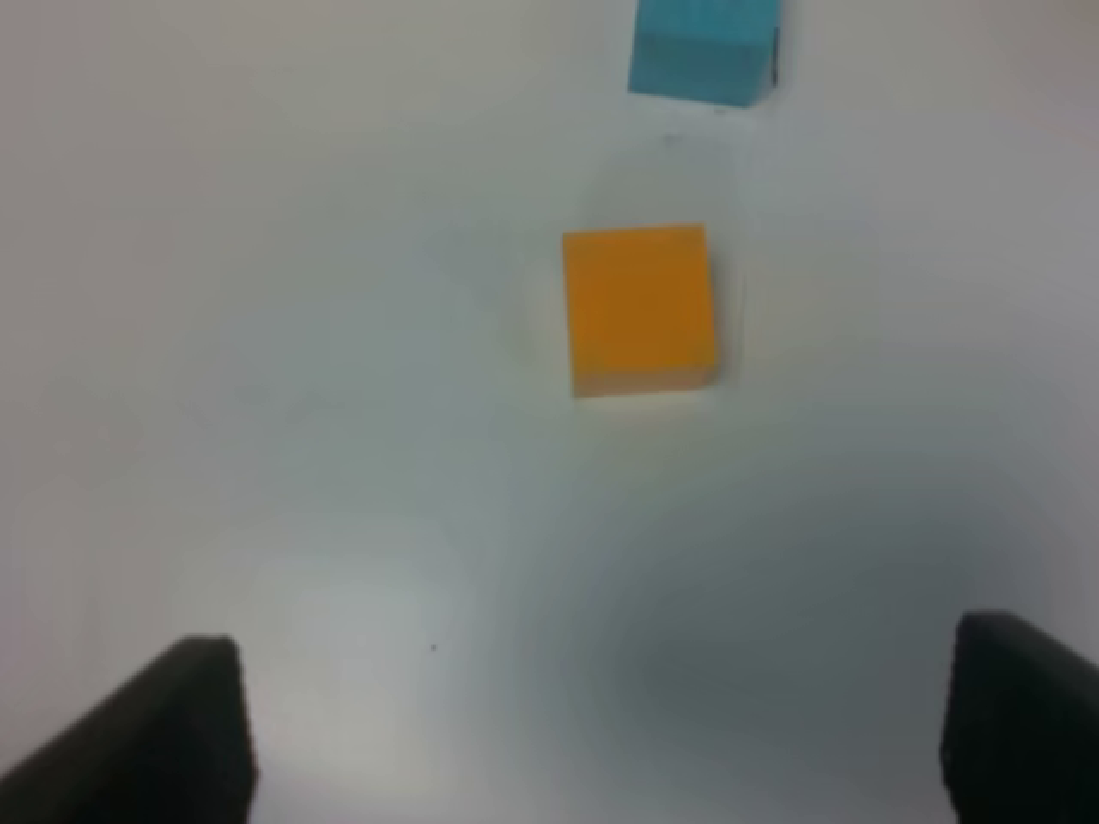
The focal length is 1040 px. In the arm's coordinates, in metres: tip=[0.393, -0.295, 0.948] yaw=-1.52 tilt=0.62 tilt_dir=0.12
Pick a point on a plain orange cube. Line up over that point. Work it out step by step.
Plain orange cube: at (643, 335)
Where the gripper would land: (574, 662)
Gap right in the picture ≈ 0.019 m
Gap up in the picture ≈ 0.088 m
Picture right, in the arm's axes = (cos(yaw), sin(yaw)) = (cos(-1.52), sin(-1.52)) = (0.051, -0.999)
Picture up, in the arm's axes = (-sin(yaw), cos(yaw)) = (0.999, 0.051)
Move = gap right * picture right + gap up * picture up = 0.019 * (0.051, -0.999) + 0.088 * (0.999, 0.051) = (0.089, -0.014) m
New position = tip + move = (0.393, -0.295) + (0.089, -0.014) = (0.482, -0.309) m
Length of the move = sqrt(0.089^2 + (-0.014)^2) = 0.090 m
Lined up before moving (within 0.02 m)? 0.090 >= 0.02, so no
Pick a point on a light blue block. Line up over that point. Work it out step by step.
Light blue block: at (699, 50)
Where the gripper would land: (574, 662)
Gap right in the picture ≈ 0.038 m
Gap up in the picture ≈ 0.175 m
Picture right, in the arm's axes = (cos(yaw), sin(yaw)) = (cos(-1.52), sin(-1.52)) = (0.051, -0.999)
Picture up, in the arm's axes = (-sin(yaw), cos(yaw)) = (0.999, 0.051)
Move = gap right * picture right + gap up * picture up = 0.038 * (0.051, -0.999) + 0.175 * (0.999, 0.051) = (0.177, -0.029) m
New position = tip + move = (0.393, -0.295) + (0.177, -0.029) = (0.570, -0.324) m
Length of the move = sqrt(0.177^2 + (-0.029)^2) = 0.179 m
Lined up before moving (within 0.02 m)? 0.179 >= 0.02, so no
